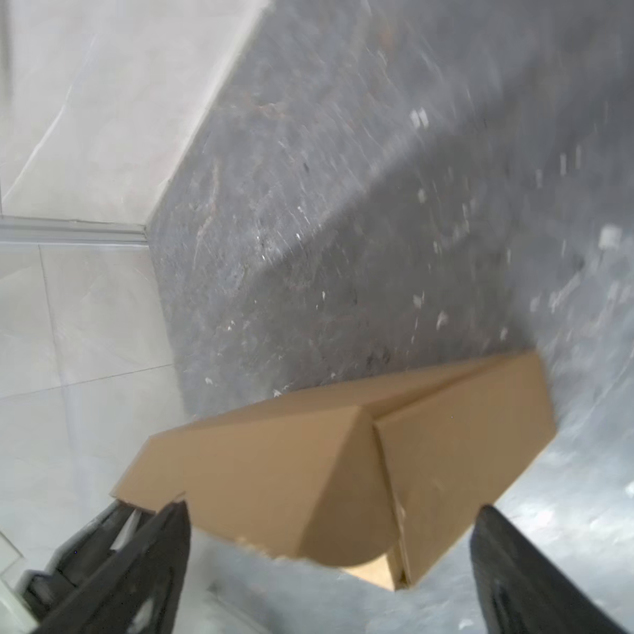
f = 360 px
Is the cardboard at (350, 476) beyond where the jaws end up after a 4 cm advance along their pointing direction?
A) No
B) Yes
Answer: A
